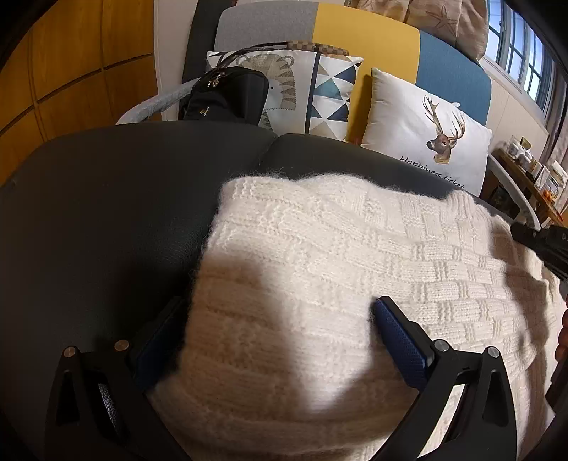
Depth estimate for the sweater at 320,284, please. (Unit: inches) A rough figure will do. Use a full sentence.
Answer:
The range from the camera to the sweater at 320,284 is 4 in.
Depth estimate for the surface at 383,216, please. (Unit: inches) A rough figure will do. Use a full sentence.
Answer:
The surface at 383,216 has a depth from the camera of 6 in.
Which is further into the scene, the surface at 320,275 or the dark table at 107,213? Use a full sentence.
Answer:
In this photo, of the surface at 320,275 and the dark table at 107,213, the more distant one is the dark table at 107,213.
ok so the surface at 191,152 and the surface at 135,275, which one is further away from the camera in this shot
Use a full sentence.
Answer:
Given the surface at 191,152 and the surface at 135,275, the farther one from the lens is the surface at 191,152.
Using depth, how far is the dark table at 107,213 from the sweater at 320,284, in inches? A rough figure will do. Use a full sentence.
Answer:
The vector from the dark table at 107,213 to the sweater at 320,284 has a length of 7 in.
